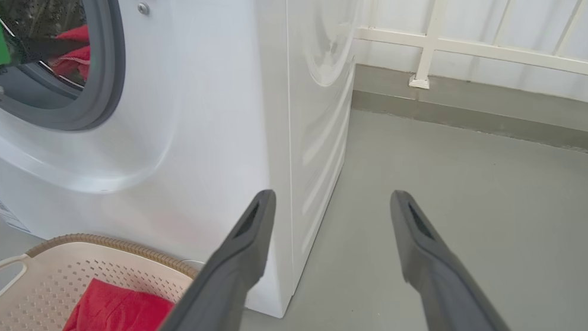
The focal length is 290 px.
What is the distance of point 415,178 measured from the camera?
73.1cm

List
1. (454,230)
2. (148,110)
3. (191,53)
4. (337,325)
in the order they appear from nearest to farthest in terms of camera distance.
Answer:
(191,53), (148,110), (337,325), (454,230)

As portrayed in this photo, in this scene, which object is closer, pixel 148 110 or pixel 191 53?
pixel 191 53

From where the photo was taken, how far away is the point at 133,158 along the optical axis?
1.110ft

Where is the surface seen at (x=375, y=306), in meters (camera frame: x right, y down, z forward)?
(0.134, 0.233, 0.483)

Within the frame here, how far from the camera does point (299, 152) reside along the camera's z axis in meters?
0.326

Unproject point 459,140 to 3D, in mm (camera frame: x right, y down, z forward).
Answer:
(508, -76, 852)

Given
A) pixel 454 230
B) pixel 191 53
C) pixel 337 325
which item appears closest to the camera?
pixel 191 53

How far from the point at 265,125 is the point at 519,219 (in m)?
0.681

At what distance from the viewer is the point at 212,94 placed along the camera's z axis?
21.8 cm

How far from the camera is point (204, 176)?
284 millimetres

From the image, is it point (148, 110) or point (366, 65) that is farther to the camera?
point (366, 65)

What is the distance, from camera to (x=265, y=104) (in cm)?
21.5

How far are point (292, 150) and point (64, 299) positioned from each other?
1.387 feet

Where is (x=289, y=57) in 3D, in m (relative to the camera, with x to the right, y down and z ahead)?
(-0.004, -0.088, 0.236)

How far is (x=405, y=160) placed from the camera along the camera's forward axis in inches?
30.66

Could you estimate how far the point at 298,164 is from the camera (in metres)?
0.337

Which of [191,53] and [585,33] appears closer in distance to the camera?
[191,53]

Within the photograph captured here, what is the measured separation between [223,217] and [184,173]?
0.205ft

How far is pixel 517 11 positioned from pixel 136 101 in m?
1.058

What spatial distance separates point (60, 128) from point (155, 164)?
0.144 meters

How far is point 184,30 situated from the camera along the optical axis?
193mm

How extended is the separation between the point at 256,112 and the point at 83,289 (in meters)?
0.443
